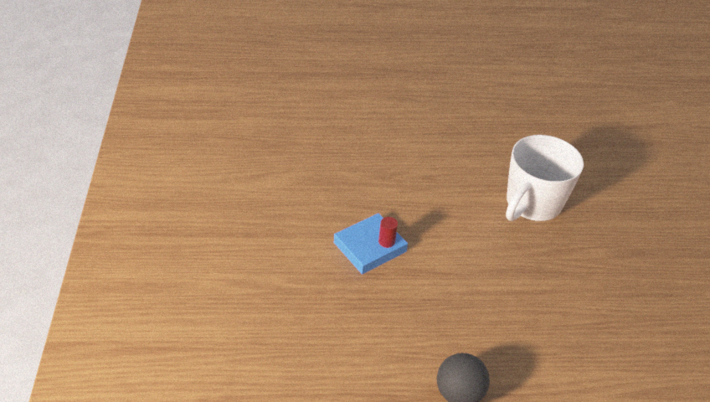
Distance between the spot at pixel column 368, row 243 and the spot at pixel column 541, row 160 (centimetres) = 27.2cm
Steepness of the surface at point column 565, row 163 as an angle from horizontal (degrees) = 84°
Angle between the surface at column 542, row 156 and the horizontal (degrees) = 84°
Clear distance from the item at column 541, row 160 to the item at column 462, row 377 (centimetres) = 21.3cm
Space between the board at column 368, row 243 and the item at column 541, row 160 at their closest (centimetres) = 12.8cm
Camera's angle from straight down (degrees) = 45°
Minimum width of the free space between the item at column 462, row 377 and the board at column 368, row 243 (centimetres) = 16.1cm
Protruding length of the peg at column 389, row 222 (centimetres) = 3.3cm
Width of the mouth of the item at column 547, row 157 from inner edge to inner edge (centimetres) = 8.7cm
